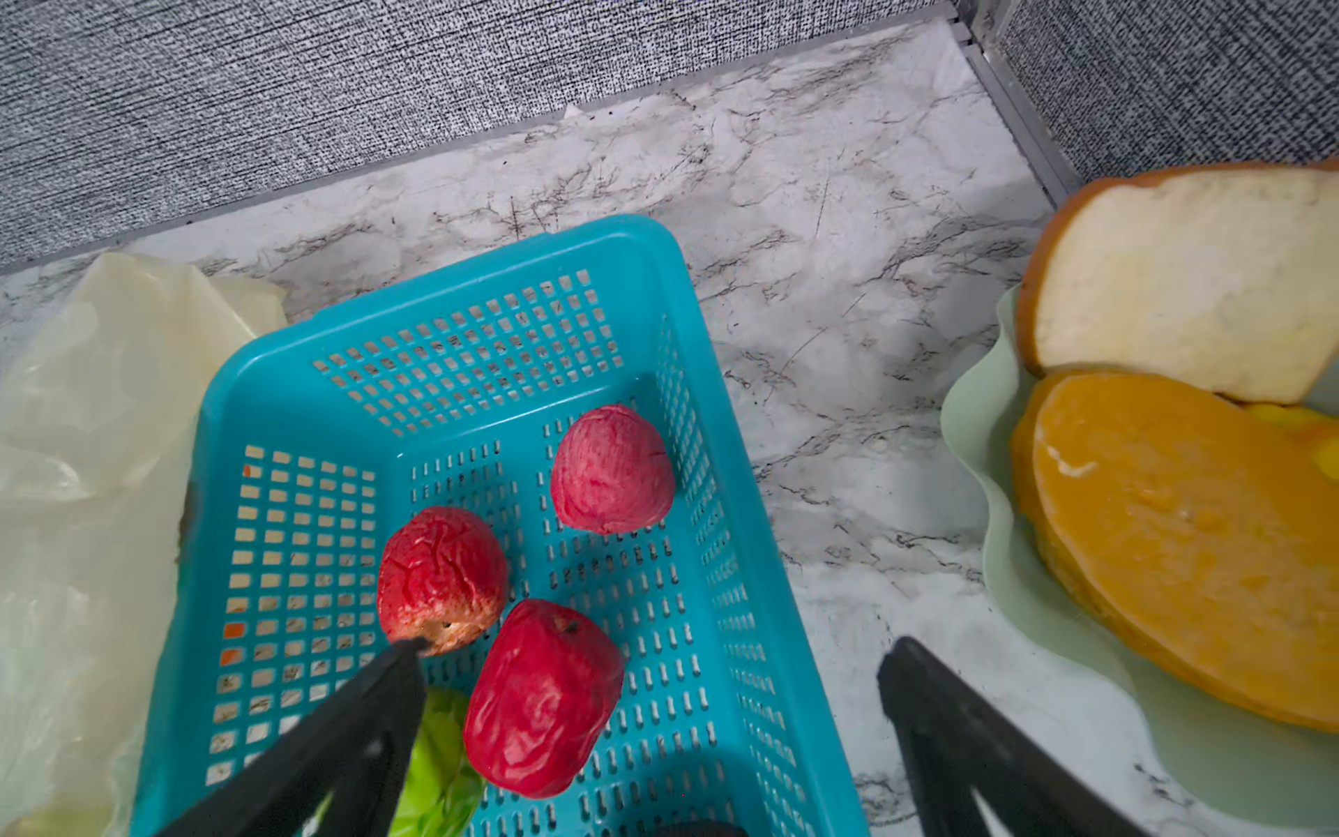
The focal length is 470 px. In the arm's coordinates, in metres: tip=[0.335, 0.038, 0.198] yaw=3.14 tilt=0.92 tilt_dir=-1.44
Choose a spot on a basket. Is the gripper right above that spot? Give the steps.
Basket: at (463, 286)
Going straight down, the gripper lands at: (710, 657)
Offset right in the picture ≈ -0.117 m
Offset up in the picture ≈ 0.166 m
Picture right, in the arm's axes = (cos(yaw), sin(yaw)) = (cos(3.14), sin(3.14)) = (-1.000, 0.002)
Picture up, in the arm's axes = (-sin(yaw), cos(yaw)) = (-0.002, -1.000)
Move = offset right · picture right + offset up · picture up = -0.117 · (-1.000, 0.002) + 0.166 · (-0.002, -1.000) = (0.117, -0.166) m
Target = tip + move = (0.335, 0.038) + (0.117, -0.166) = (0.452, -0.128) m
Distance to move = √(0.117² + (-0.166)²) = 0.203 m
Lined up (within 0.02 m)? 0.203 ≥ 0.02, so no
